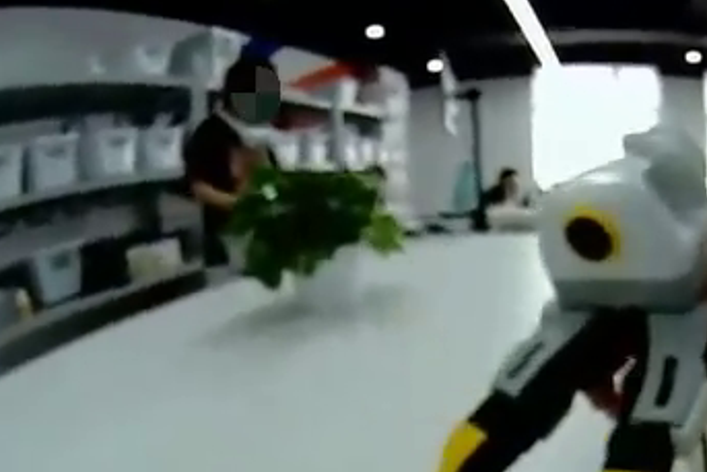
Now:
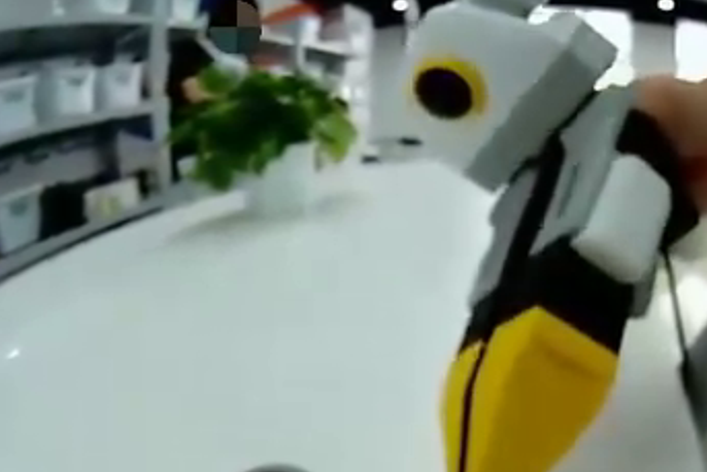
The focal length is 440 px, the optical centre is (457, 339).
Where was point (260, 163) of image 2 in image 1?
[310, 264]
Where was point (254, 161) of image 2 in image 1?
[304, 262]
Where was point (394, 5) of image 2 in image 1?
[429, 66]
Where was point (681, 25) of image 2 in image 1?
out of view
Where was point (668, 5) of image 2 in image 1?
[696, 58]
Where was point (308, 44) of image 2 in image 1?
[345, 107]
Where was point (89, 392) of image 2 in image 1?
out of view
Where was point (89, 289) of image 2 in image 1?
[147, 390]
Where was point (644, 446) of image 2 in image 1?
out of view
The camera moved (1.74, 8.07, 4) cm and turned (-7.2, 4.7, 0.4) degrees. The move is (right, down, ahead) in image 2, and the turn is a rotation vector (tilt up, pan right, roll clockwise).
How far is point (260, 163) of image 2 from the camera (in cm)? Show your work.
Same point in image 1: (310, 264)
Lens distortion: too large to triangulate
Estimated depth: about 66.0 cm
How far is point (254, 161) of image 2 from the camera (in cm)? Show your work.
Same point in image 1: (304, 262)
Lens distortion: too large to triangulate
Estimated depth: about 65.6 cm
